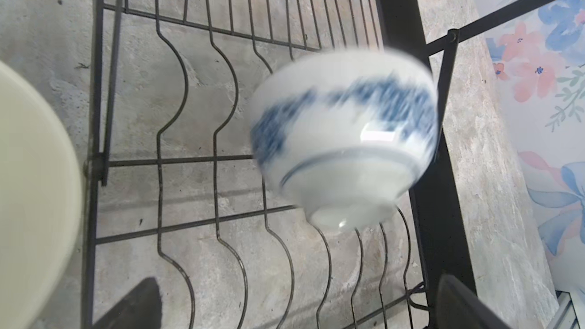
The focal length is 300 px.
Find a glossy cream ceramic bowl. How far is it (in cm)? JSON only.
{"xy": [343, 112], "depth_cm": 13.4}
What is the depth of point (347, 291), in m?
0.27
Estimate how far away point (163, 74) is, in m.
0.21
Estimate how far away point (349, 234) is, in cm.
28.2
